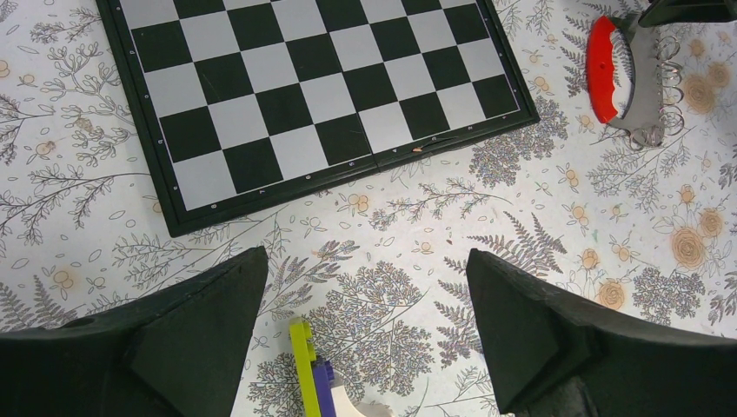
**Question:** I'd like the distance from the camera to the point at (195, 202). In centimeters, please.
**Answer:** 26.4

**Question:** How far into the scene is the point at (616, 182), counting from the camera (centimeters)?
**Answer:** 36.4

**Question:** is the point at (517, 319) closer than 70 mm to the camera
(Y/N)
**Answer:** N

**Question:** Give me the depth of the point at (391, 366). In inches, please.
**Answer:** 11.6

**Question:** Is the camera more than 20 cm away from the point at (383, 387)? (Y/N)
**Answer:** Y

